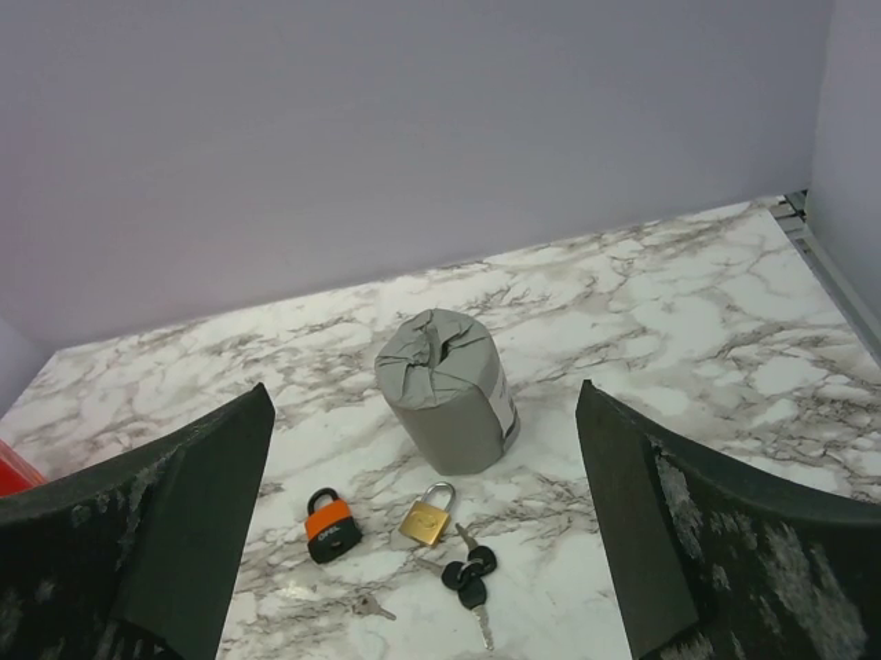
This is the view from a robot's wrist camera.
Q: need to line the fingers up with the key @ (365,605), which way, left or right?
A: left
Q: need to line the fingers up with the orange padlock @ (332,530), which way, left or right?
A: left
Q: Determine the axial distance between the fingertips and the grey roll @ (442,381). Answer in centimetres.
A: 16.8 cm
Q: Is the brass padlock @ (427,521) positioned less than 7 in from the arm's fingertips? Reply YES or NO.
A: NO
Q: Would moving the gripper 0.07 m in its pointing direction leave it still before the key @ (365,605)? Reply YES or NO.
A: NO
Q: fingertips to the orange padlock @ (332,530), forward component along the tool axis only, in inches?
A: 3.6 in
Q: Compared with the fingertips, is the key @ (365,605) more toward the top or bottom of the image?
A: bottom
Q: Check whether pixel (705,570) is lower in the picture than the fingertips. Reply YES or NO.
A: YES
